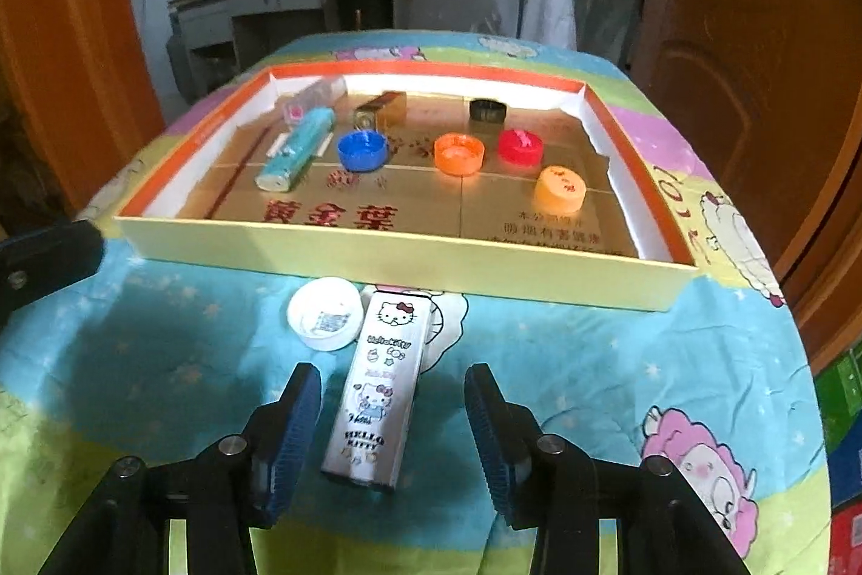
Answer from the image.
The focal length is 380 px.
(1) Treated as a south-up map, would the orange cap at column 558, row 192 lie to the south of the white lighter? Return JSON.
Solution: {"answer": "yes"}
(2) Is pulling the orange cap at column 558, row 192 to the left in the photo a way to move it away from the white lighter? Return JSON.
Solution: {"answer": "no"}
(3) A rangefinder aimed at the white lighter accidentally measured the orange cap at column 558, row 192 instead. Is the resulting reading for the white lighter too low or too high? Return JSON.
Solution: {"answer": "too high"}
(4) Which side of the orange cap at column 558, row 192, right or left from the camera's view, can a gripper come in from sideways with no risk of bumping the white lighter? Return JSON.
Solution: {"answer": "right"}
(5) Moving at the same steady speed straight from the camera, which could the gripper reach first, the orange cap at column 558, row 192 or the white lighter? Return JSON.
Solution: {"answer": "the white lighter"}
